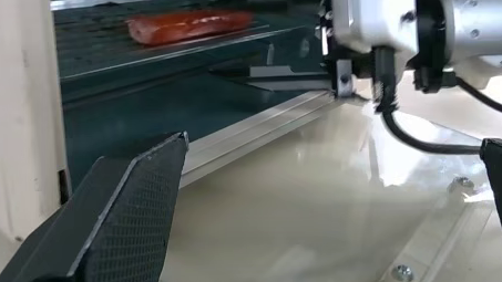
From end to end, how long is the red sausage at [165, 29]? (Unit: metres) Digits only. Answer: 0.099
